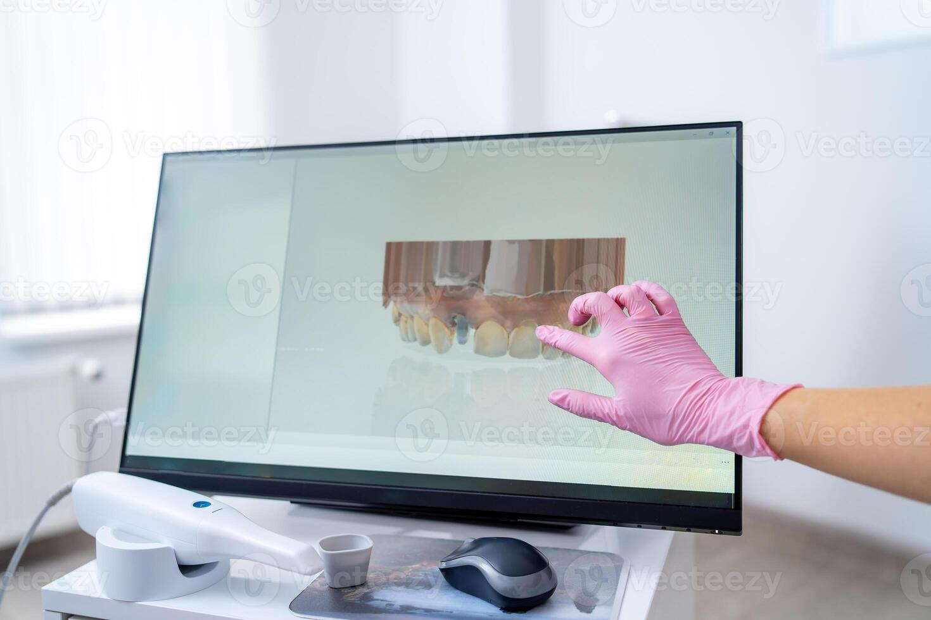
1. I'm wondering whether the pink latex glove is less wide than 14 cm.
yep
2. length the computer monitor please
55.6 cm
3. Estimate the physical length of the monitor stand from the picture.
26.4 cm
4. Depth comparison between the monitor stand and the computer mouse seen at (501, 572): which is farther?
the monitor stand
